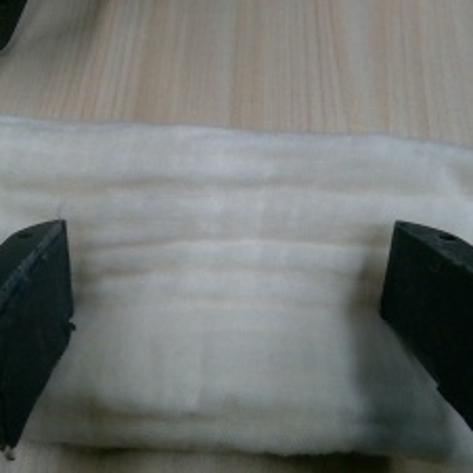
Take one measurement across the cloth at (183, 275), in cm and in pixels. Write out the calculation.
True span ≈ 8.2 cm
Edges: (173, 446), (193, 129)
Apparent span = √((193 - 173)² + (446 - 129)²) = 318 px
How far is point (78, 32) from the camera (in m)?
0.147
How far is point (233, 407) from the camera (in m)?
0.100
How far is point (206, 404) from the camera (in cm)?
10.0
